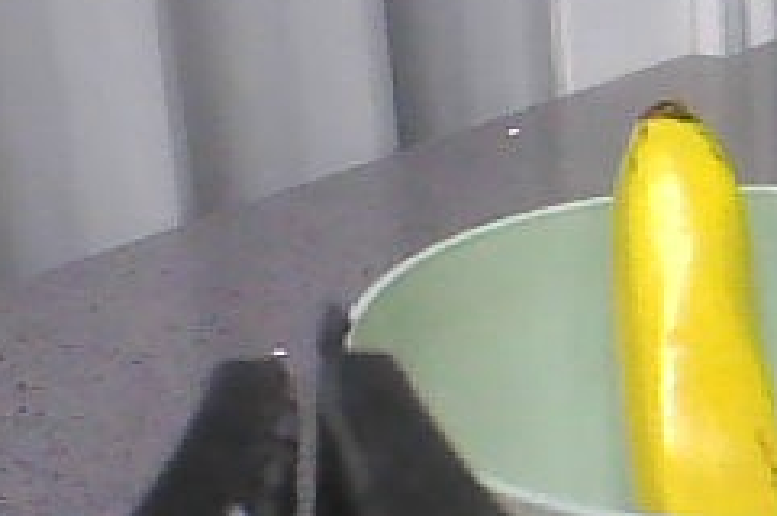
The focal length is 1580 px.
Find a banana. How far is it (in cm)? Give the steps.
Pixel: (694, 375)
Edges: (616, 332), (755, 307)
Apparent size = √((755 - 616)² + (332 - 307)²) = 141 px
Actual size ≈ 3.8 cm
Depth = focal length × actual size / apparent size = 1580 × 3.8 / 141 = 42.6 cm
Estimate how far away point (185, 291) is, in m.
0.711
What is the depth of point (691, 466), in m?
0.402
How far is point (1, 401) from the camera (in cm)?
61.6
